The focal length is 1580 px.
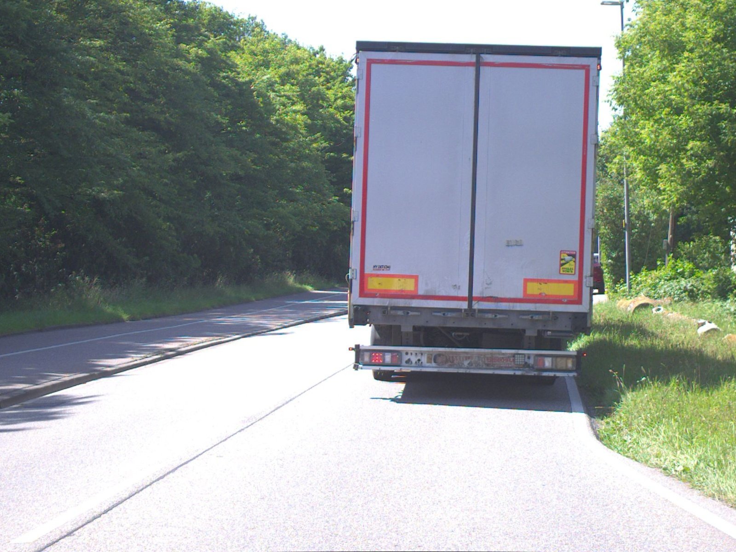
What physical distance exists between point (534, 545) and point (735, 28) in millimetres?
27918

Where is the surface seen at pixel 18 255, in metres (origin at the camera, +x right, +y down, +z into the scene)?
(-8.69, -0.51, 39.29)

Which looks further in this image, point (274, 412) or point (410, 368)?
point (410, 368)

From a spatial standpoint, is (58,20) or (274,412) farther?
(58,20)

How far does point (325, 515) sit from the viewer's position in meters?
9.24

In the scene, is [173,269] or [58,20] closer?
[58,20]

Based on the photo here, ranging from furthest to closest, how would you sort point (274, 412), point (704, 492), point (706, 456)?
point (274, 412)
point (706, 456)
point (704, 492)

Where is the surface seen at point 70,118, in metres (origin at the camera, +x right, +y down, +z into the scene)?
(-7.61, -4.00, 40.41)

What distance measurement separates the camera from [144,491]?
10.2 metres

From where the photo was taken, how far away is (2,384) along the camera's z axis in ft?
64.0

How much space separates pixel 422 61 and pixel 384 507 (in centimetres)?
724

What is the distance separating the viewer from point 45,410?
17463 millimetres

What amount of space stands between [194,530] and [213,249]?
57.9m

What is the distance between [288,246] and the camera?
258ft

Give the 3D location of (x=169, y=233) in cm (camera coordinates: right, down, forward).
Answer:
(-650, -138, 5186)

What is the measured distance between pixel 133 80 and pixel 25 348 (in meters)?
21.8

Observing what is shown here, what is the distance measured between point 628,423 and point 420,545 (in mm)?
7149

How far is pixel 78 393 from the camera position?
1945cm

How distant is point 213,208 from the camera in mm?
57328

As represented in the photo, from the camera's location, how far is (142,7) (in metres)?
49.7

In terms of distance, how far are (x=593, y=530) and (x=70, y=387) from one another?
12352 mm

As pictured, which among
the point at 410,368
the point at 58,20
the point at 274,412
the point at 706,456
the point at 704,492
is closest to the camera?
the point at 704,492

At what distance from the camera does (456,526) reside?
8.95 metres
